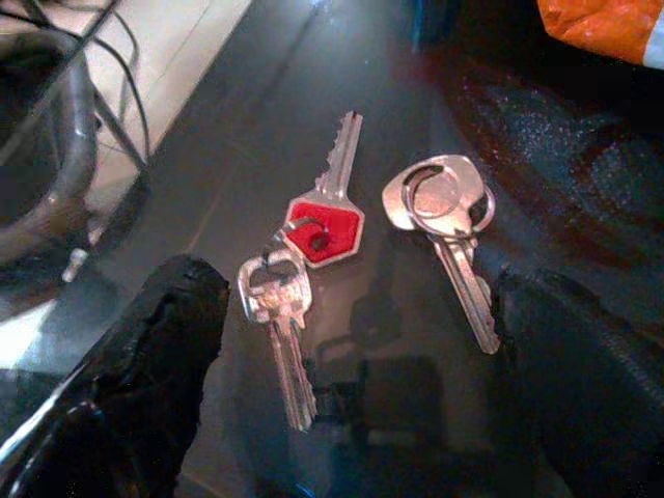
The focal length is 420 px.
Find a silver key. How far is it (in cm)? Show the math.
Pixel: (277, 303)
Edge pixels: (266, 257), (309, 427)
Span in pixels = sqrt((309 - 266)^2 + (427 - 257)^2) = 175 px
Physical span: about 4.7 cm
Depth = focal length * physical span / span in pixels = 420 * 4.7 / 175 = 11.3 cm
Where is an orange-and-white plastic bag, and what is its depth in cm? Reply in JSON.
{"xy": [624, 30], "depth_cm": 11.0}
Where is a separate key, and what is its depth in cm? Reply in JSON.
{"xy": [324, 244], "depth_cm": 12.0}
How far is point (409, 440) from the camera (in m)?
0.11
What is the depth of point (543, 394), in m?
0.08
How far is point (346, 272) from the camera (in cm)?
13.5
